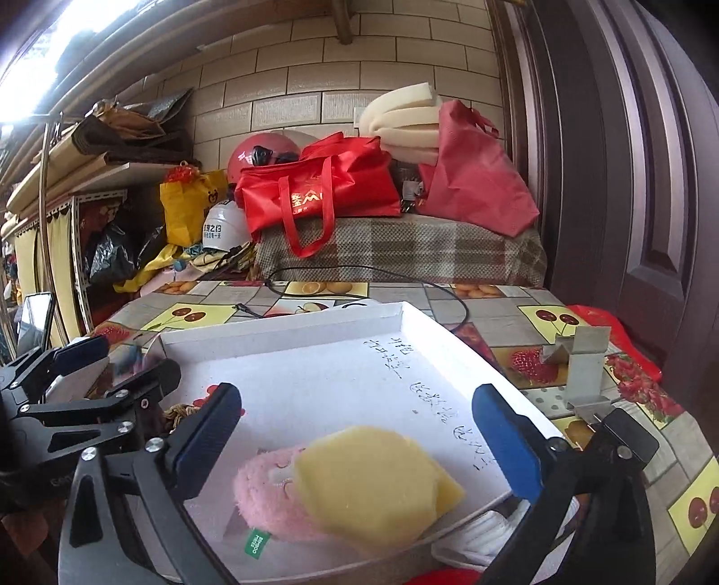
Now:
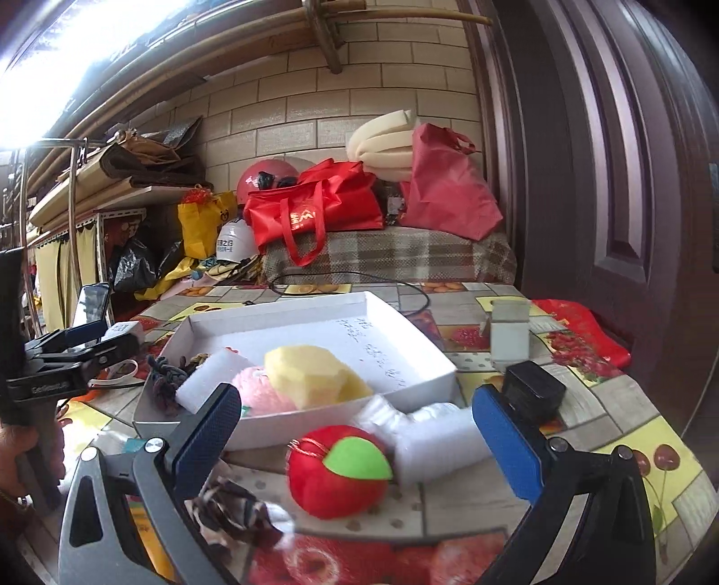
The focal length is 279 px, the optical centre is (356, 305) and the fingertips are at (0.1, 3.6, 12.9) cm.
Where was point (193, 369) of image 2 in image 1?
[169, 428]
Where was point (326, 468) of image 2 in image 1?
out of view
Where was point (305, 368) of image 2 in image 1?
[379, 499]
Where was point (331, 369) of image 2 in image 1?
[420, 487]
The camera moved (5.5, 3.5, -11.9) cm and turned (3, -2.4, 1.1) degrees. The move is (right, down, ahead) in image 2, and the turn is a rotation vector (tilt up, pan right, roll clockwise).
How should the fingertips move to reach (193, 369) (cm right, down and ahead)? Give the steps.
In image 1: (169, 428)
Lens distortion: too large to triangulate
Depth ≈ 27.3 cm
Right of the camera ≈ -18.7 cm
Down from the camera ≈ 7.3 cm
From the fingertips = (right, down, depth) − fingertips = (-18.7, 7.3, 27.3) − (0.1, 3.6, 12.9) = (-18.8, 3.7, 14.4) cm
Is that point where the fingertips would close? no
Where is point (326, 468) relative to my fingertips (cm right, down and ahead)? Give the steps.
In image 1: out of view, so can't triangulate
Depth ≈ 13.9 cm
Right of the camera ≈ -1.7 cm
Down from the camera ≈ 9.3 cm
From the fingertips = (right, down, depth) − fingertips = (-1.7, 9.3, 13.9) − (0.1, 3.6, 12.9) = (-1.8, 5.7, 1.0) cm
Is that point where the fingertips would close? no
